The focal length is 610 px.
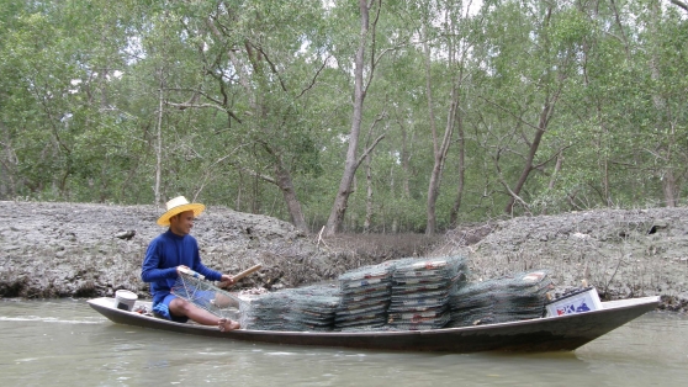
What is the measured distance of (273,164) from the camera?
18.6 m

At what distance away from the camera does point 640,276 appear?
8.99m

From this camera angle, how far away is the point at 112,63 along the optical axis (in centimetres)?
1995

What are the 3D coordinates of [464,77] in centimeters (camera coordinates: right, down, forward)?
(485, -470, 2463)

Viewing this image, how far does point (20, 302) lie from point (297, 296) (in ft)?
17.4

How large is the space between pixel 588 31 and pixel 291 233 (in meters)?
11.9

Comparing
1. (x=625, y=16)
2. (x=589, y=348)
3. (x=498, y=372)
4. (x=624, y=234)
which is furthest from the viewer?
(x=625, y=16)

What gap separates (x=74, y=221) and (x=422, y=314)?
32.2 ft

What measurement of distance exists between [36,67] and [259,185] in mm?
8733

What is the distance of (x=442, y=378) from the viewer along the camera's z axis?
4.41 metres

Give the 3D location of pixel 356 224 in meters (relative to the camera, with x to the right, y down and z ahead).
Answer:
(0.85, 2.05, 40.07)

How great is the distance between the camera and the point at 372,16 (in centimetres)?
2504

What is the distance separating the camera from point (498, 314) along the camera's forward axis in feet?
16.9

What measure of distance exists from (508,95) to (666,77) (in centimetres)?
825

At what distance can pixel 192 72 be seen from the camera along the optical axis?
1794 cm

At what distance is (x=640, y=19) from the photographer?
20452mm

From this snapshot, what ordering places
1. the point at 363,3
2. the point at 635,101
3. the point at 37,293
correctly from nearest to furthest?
1. the point at 37,293
2. the point at 635,101
3. the point at 363,3

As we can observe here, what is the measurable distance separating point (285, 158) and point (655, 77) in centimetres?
1081

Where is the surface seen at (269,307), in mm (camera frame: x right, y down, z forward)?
(-716, 1096, 5920)

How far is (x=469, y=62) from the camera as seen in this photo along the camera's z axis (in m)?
25.3

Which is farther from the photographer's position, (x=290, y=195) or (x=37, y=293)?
(x=290, y=195)

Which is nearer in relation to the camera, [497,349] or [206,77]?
[497,349]

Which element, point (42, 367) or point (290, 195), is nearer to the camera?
point (42, 367)
